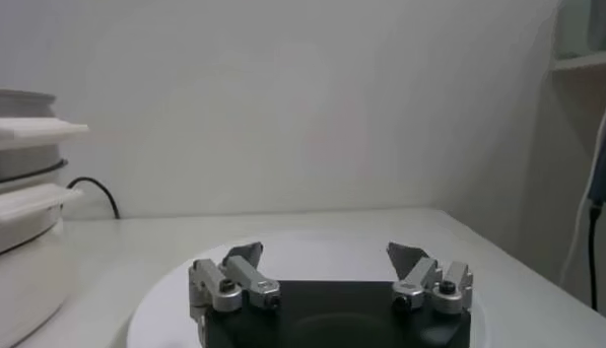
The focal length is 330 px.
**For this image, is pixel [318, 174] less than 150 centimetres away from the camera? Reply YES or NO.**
YES

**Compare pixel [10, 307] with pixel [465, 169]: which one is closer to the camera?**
pixel [10, 307]

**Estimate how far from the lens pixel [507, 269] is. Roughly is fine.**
41 centimetres

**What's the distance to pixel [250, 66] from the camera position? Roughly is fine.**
60 centimetres

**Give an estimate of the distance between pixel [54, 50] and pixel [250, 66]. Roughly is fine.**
34 centimetres

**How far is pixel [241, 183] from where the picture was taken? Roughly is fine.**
64 centimetres

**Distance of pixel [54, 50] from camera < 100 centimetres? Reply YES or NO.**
YES

